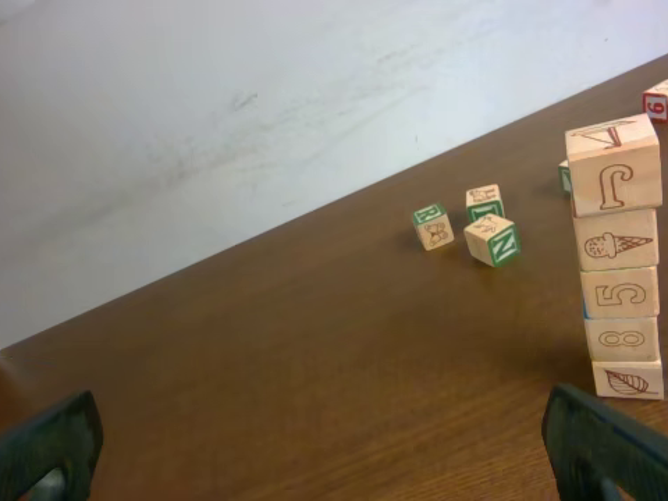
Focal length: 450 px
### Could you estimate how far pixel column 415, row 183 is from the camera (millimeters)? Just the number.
578

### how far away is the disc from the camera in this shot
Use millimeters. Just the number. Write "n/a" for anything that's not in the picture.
n/a

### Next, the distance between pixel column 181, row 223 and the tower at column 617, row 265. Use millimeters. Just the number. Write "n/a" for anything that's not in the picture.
536

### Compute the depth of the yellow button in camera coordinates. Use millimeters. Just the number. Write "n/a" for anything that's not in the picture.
n/a

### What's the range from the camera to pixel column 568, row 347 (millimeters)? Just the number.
292

